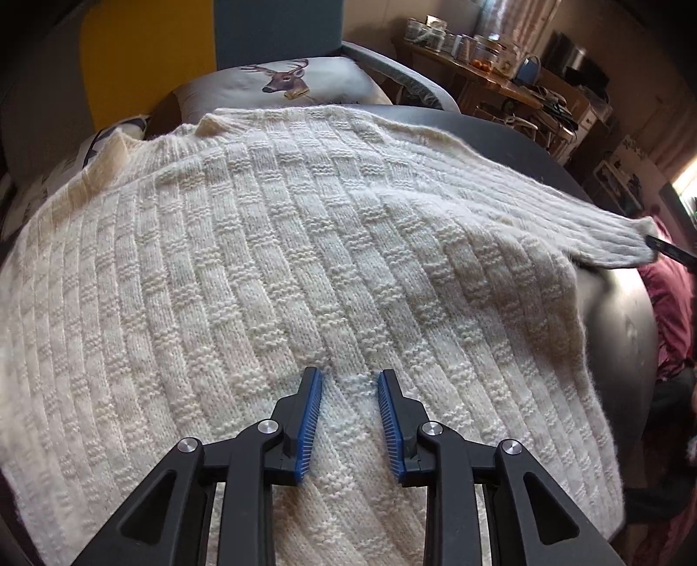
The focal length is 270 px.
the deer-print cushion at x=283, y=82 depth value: 17.2 in
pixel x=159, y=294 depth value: 4.8 in
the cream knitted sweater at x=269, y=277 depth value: 5.4 in
